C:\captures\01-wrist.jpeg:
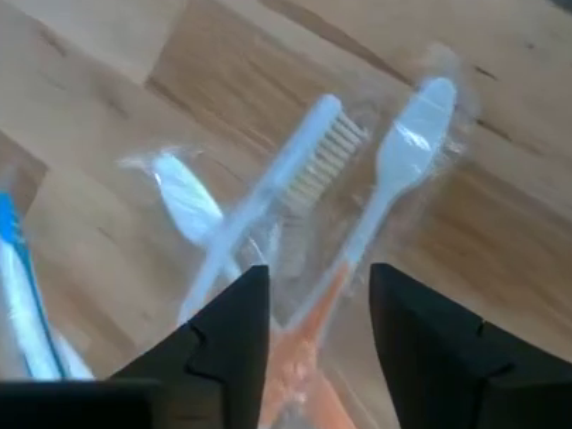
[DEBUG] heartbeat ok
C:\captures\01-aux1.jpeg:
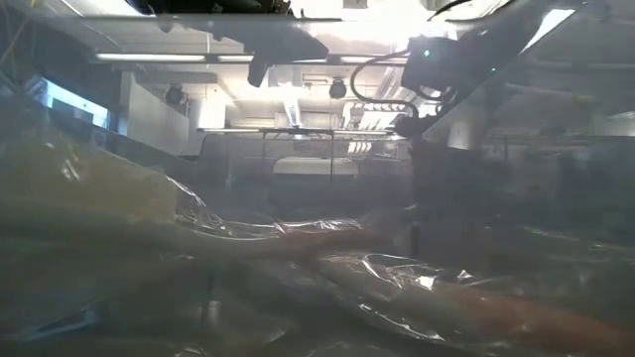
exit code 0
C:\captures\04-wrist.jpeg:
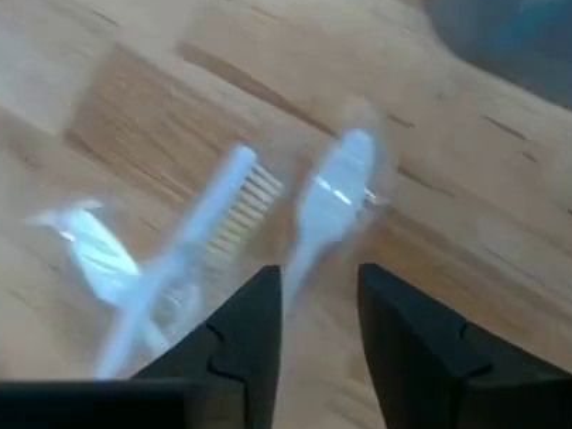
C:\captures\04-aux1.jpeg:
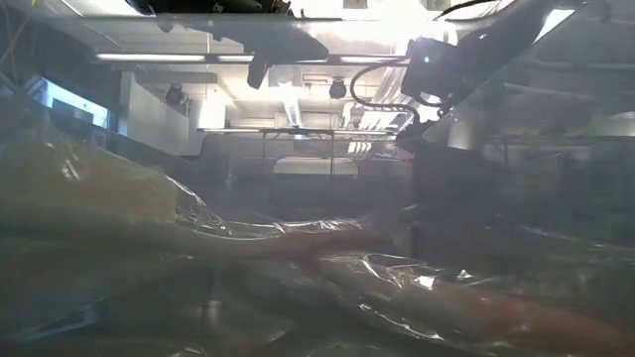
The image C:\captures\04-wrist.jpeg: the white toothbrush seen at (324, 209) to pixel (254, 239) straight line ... 2.3 cm
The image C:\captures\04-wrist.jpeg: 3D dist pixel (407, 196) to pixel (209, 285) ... 6.5 cm
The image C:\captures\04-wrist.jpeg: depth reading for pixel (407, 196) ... 13.4 cm
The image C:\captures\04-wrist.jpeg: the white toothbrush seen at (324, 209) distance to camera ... 13.7 cm
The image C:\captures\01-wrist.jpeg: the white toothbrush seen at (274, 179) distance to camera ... 14.7 cm
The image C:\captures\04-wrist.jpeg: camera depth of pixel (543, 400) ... 4.3 cm
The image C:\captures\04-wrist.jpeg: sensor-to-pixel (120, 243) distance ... 14.7 cm
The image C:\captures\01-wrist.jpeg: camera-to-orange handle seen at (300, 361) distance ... 14.7 cm
